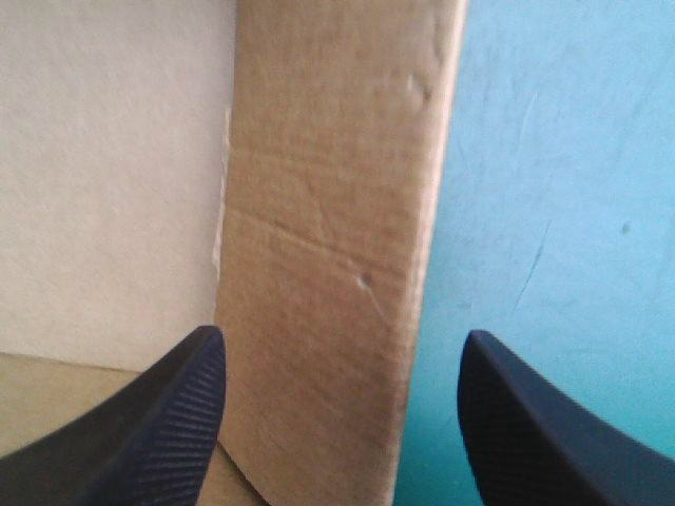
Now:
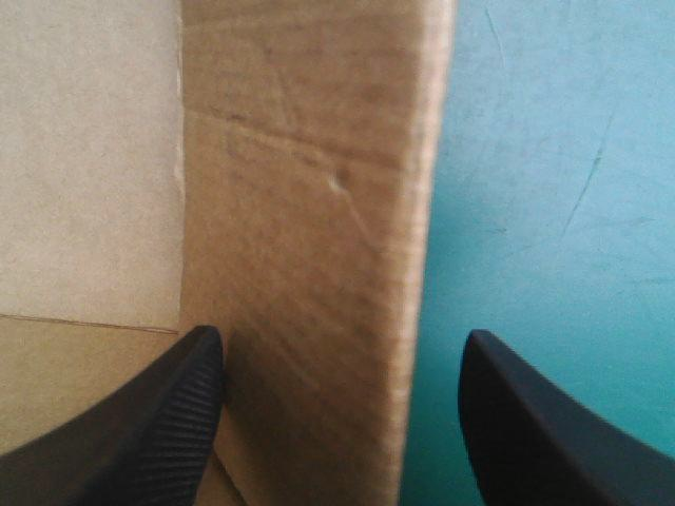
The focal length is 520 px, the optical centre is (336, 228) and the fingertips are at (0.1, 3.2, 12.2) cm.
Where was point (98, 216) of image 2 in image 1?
[151, 283]
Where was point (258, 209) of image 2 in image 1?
[297, 291]
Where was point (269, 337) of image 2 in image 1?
[302, 382]
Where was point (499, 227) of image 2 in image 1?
[465, 303]
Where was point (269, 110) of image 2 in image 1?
[310, 225]
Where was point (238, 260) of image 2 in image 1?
[275, 327]
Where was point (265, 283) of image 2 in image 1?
[300, 344]
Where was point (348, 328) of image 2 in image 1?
[367, 375]
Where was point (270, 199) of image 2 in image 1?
[308, 286]
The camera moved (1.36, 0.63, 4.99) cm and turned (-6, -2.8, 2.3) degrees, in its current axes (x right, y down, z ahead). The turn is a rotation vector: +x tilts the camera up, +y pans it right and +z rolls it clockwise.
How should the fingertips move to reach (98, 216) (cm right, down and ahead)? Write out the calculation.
Same point in image 1: (151, 283)
Lens distortion: small
Without the rotation = (151, 283) rotated by (6, 2.8, -2.3) degrees = (181, 235)
Parallax in x = 181 - 98 = 83 px
Pixels from centre = 181 - 336 = -155 px
Depth = (focal length * move right - pixels from centre * move ahead) / parallax = (520 * 1.36 - (-155) * 4.99) / 83 = (707.2 - (-773.45)) / 83 = 1480.65 / 83 = 17.8 cm
Right of the camera = (x - centre x) * depth / focal length = (98 - 336) * 17.8 / 520 = -8.1 cm
Down from the camera = (y - centre y) * depth / focal length = (216 - 228) * 17.8 / 520 = -0.4 cm
From the fingertips = (right, down, depth) - fingertips = (-8.1, -0.4, 17.8) - (0.1, 3.2, 12.2) = (-8.2, -3.6, 5.6) cm
If I closed now, would that point be between the fingertips? no
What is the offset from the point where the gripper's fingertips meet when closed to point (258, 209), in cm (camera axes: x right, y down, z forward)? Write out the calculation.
Same point in image 1: (297, 291)
Lens distortion: small
Without the rotation = (297, 291) rotated by (6, 2.8, -2.3) degrees = (324, 237)
Parallax in x = 324 - 258 = 66 px
Pixels from centre = 324 - 336 = -12 px
Depth = (focal length * move right - pixels from centre * move ahead) / parallax = (520 * 1.36 - (-12) * 4.99) / 66 = (707.2 - (-59.88)) / 66 = 767.08 / 66 = 11.6 cm
Right of the camera = (x - centre x) * depth / focal length = (258 - 336) * 11.6 / 520 = -1.7 cm
Down from the camera = (y - centre y) * depth / focal length = (209 - 228) * 11.6 / 520 = -0.4 cm
From the fingertips = (right, down, depth) - fingertips = (-1.7, -0.4, 11.6) - (0.1, 3.2, 12.2) = (-1.8, -3.6, -0.6) cm
If I closed now, would that point be between the fingertips? no
